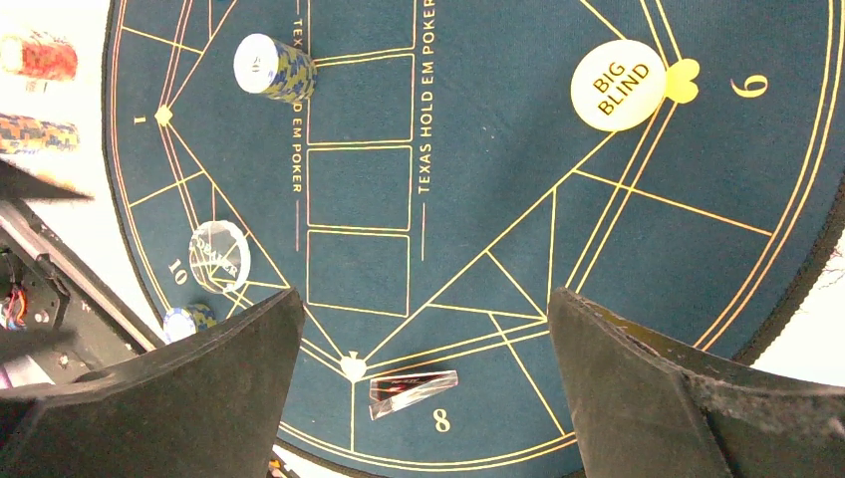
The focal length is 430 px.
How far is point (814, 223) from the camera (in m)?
0.220
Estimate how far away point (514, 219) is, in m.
0.279
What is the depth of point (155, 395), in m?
0.070
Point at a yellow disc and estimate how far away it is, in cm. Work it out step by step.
Pixel: (620, 72)
Edge pixels: (618, 40), (618, 130)
Size in pixels = 130 - 40 = 90 px
Physical size ~ 5.2 cm
Distance = focal length * physical size / size in pixels = 430 * 5.2 / 90 = 24.8 cm
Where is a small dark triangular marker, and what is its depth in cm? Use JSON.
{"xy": [397, 390], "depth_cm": 29.0}
